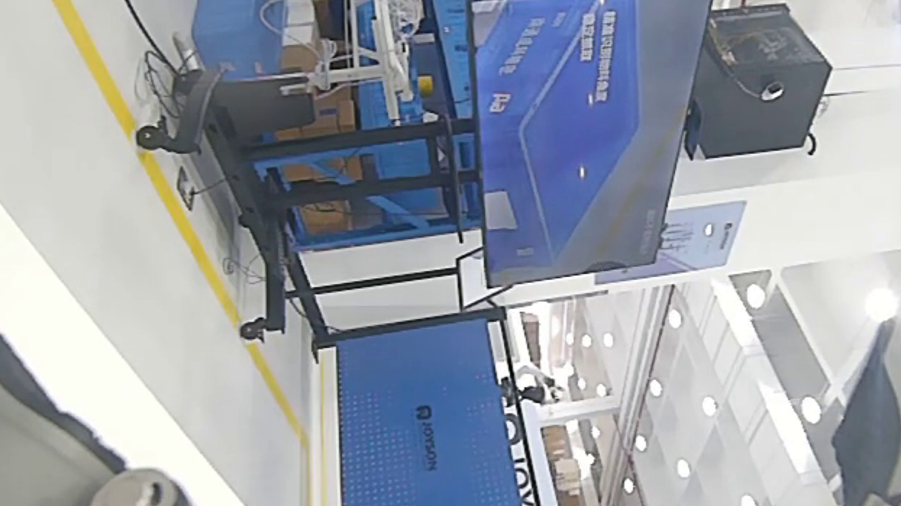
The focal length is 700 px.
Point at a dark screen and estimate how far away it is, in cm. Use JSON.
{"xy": [587, 135], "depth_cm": 257.3}
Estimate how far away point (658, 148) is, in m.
2.697
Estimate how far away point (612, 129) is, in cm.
257.5
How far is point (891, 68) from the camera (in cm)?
380.1
